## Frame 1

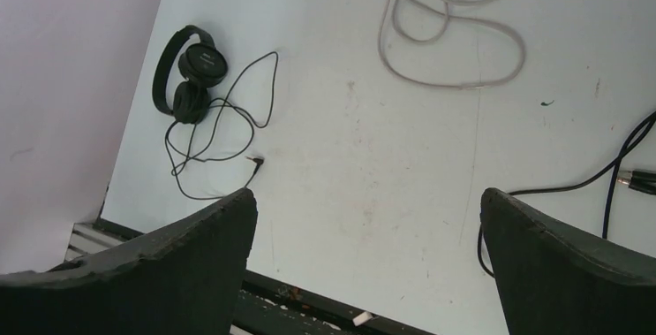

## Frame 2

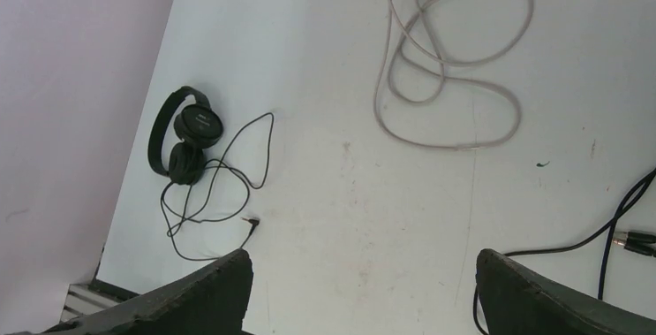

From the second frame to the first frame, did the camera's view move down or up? down
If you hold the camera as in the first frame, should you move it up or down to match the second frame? up
